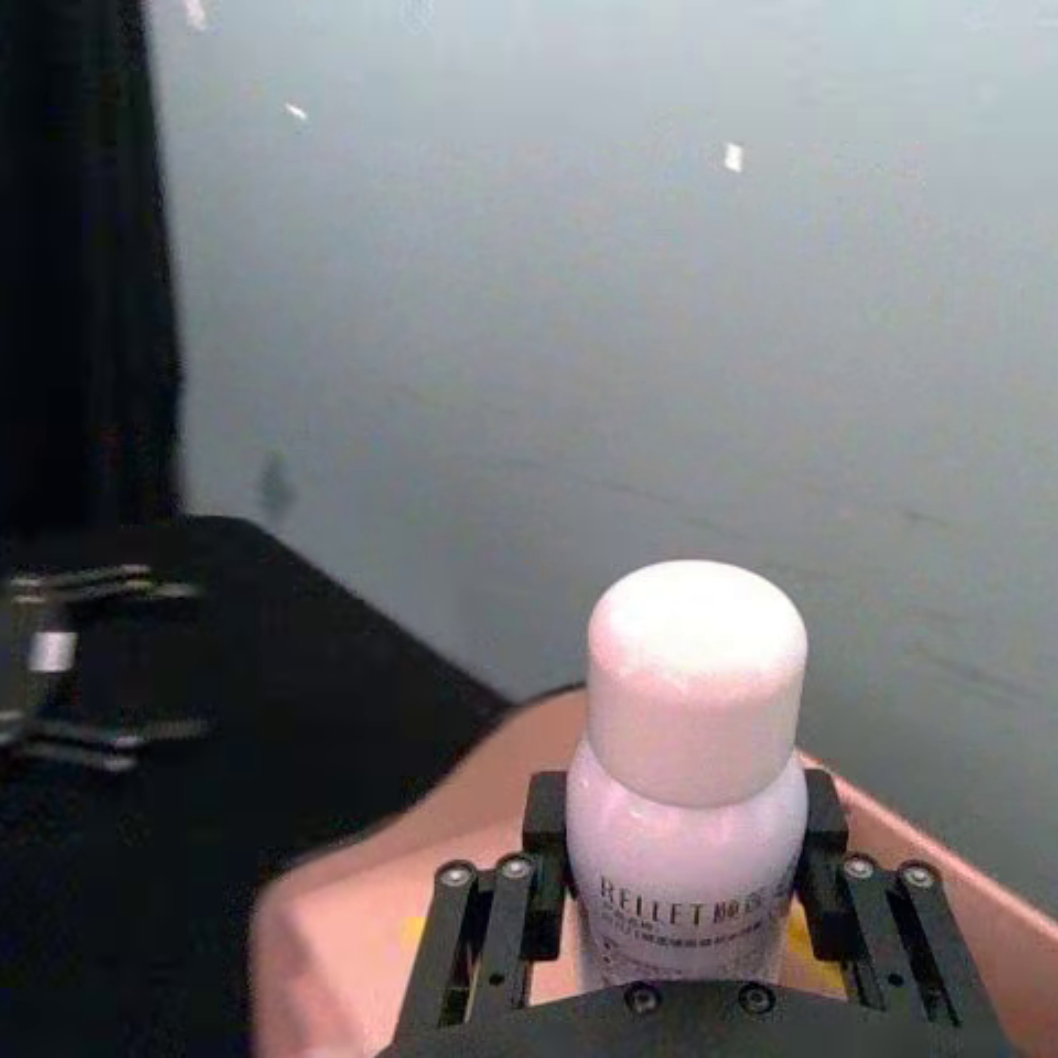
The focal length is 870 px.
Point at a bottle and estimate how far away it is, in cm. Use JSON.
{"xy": [686, 792], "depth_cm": 12.7}
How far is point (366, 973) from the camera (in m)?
0.285
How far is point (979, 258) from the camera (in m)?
0.343
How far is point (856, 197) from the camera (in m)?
0.374
